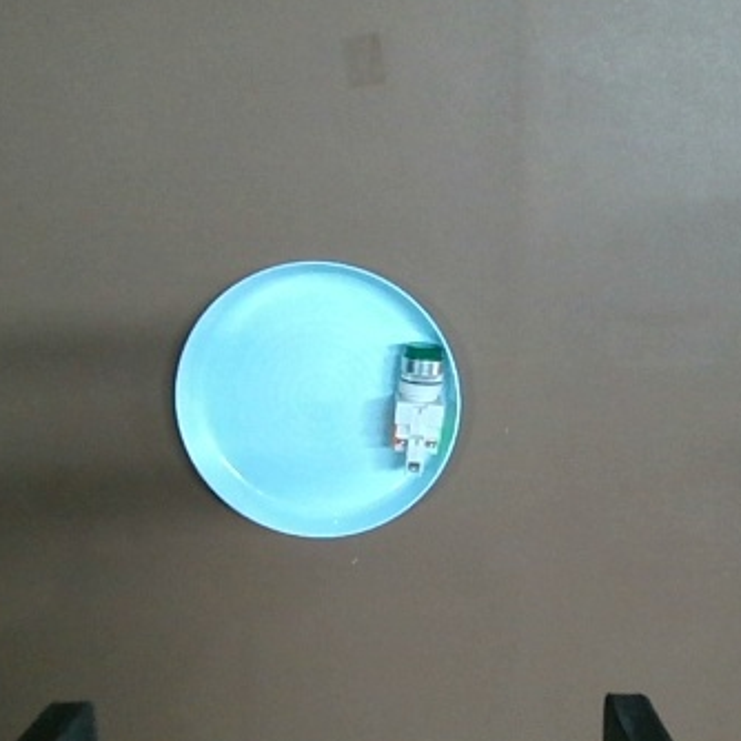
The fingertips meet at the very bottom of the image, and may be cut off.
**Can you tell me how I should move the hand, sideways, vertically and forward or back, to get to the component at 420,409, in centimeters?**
right: 1.7, then up: 1.9, then forward: 37.9

